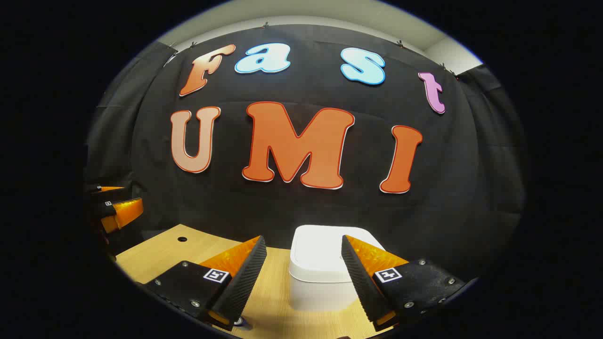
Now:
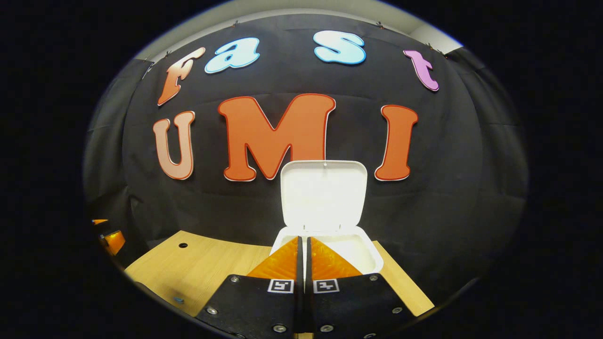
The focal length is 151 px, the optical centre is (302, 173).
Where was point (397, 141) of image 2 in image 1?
[402, 158]
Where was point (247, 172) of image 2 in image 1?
[265, 173]
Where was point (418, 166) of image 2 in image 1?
[417, 182]
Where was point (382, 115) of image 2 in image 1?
[392, 133]
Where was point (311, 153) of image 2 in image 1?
[327, 162]
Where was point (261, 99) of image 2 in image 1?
[289, 106]
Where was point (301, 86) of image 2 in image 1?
[326, 100]
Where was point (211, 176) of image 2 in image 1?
[226, 173]
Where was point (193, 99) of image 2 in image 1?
[219, 95]
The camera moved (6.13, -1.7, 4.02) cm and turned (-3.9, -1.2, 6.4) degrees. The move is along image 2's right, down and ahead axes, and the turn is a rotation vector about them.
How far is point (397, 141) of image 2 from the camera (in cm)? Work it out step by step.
In image 1: (402, 158)
Lens distortion: too large to triangulate
Estimated depth ≈ 45.7 cm
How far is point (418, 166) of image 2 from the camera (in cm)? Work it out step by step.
In image 1: (417, 182)
Lens distortion: too large to triangulate
Estimated depth ≈ 48.3 cm
